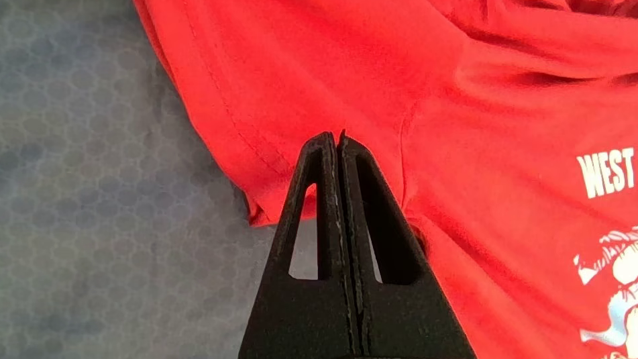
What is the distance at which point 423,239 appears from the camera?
209 millimetres

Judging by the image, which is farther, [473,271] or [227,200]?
[473,271]

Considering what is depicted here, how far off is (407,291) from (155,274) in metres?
0.108

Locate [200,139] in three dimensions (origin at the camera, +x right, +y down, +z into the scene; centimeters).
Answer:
(-4.4, -1.5, 15.6)

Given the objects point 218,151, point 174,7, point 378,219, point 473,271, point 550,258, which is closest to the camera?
point 378,219

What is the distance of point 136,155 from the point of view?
146 mm

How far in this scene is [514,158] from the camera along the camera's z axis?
23.3 cm

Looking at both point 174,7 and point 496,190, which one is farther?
point 496,190

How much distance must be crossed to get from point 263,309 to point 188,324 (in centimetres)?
10.7

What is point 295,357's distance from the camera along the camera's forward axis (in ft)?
0.232

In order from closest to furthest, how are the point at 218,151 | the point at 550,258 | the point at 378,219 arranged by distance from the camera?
the point at 378,219
the point at 218,151
the point at 550,258

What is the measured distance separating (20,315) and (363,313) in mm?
127

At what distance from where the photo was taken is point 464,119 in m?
0.209

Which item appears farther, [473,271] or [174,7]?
[473,271]

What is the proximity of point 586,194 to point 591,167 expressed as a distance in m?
0.016

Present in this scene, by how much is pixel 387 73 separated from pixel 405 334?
0.122 m

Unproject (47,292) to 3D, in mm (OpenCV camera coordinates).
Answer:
(-92, 38, 143)

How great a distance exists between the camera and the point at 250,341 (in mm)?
72

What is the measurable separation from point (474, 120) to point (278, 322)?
0.168 metres

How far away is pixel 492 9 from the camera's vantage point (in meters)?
0.191

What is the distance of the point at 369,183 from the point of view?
0.110m

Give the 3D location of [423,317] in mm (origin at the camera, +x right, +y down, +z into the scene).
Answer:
(18, 24, 79)

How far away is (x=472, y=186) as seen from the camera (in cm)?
22.0
